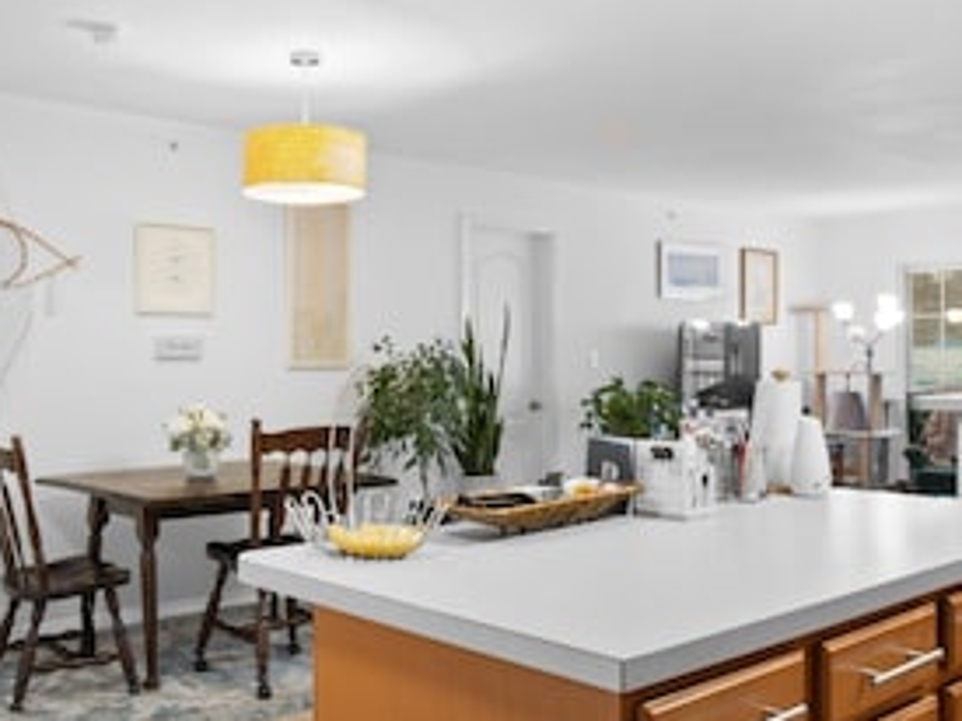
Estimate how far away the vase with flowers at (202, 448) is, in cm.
439.5
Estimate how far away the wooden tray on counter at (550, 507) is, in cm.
218.9
